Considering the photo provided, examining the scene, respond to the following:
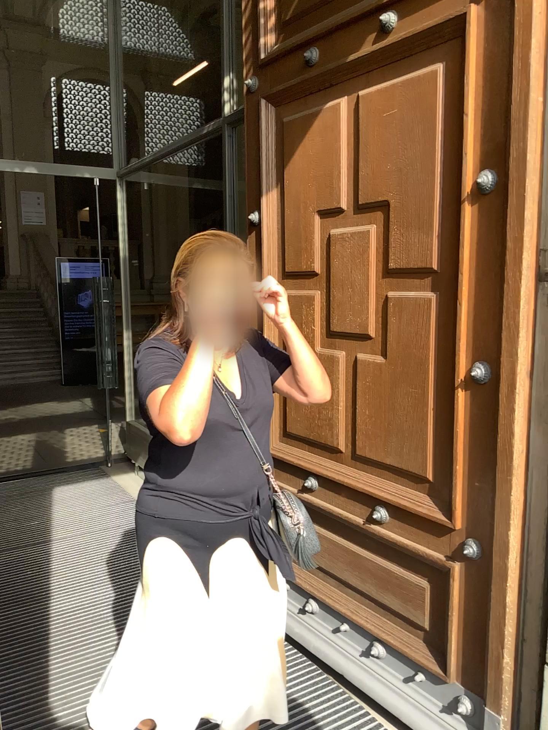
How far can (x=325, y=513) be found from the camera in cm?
235

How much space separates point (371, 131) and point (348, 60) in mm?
265

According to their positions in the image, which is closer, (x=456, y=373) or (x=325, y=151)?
(x=456, y=373)

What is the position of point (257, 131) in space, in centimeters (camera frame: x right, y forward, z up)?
(-7, 250, 93)

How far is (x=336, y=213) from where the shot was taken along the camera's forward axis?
85.0 inches

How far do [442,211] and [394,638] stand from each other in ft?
4.65

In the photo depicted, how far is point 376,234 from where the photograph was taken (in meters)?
2.01

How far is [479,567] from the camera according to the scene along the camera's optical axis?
1777 mm

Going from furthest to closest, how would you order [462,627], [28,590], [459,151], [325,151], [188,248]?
[28,590] → [325,151] → [462,627] → [459,151] → [188,248]

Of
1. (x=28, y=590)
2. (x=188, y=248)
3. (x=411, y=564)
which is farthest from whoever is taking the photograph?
(x=28, y=590)

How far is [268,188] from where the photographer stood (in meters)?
2.46

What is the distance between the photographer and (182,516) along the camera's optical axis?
1479 mm

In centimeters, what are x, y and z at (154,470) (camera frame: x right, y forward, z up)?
(-30, 153, -29)

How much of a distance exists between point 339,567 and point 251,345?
3.59ft

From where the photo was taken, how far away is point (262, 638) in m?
1.58

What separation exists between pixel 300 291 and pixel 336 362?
35 cm

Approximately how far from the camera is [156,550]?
1491 millimetres

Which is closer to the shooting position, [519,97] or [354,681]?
[519,97]

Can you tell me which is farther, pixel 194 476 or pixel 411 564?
pixel 411 564

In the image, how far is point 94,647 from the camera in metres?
2.48

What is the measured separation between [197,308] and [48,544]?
2.63 m

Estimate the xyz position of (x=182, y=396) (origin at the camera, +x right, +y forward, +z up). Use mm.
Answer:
(-195, 1318, -85)

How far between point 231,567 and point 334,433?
863 mm
